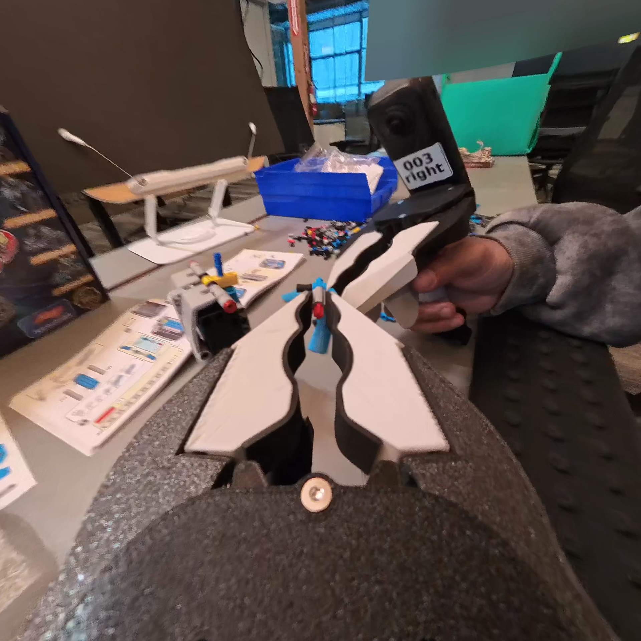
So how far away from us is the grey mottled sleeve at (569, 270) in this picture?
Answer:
about 225 mm
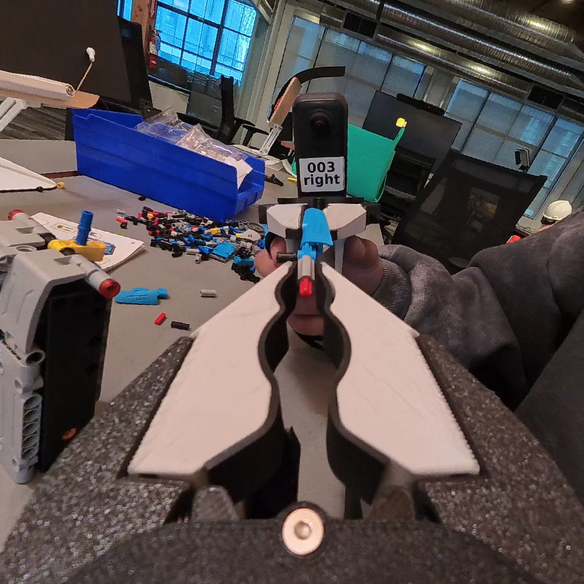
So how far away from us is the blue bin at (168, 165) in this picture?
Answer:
about 601 mm
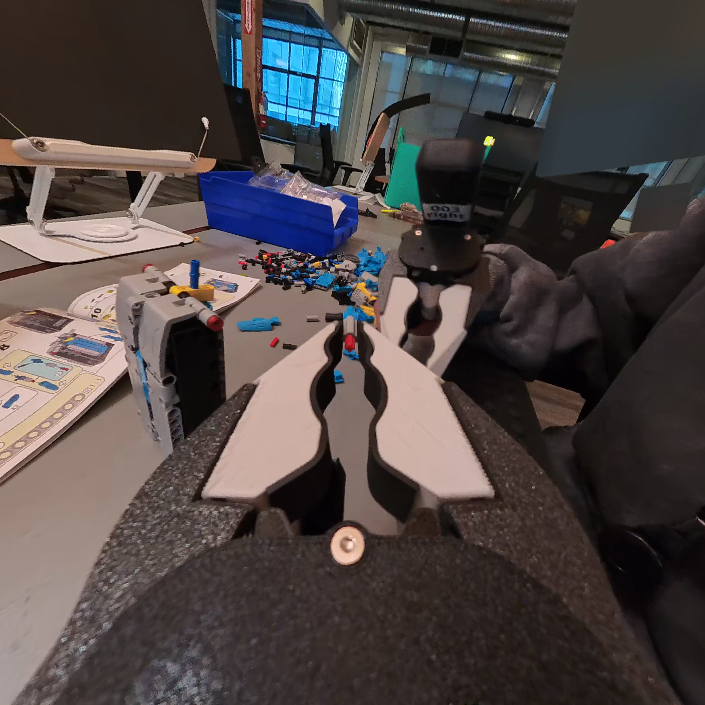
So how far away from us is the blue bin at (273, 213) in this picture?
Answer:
about 583 mm
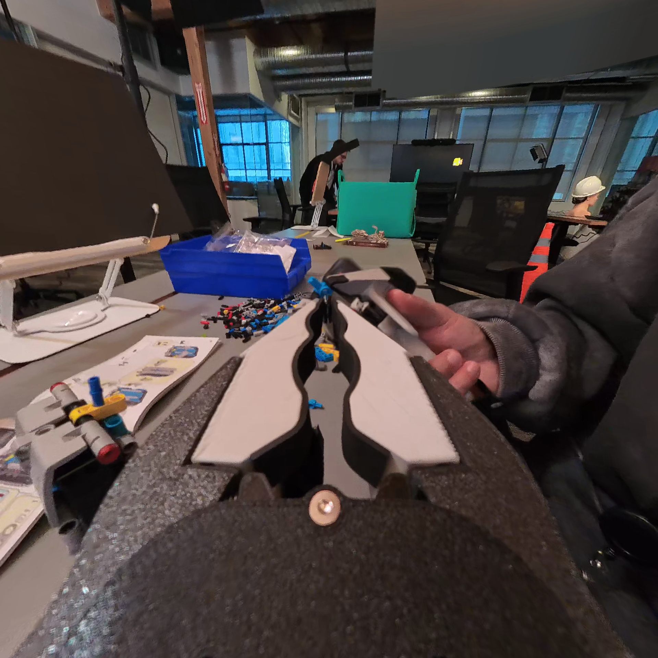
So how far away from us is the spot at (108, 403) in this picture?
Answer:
about 150 mm
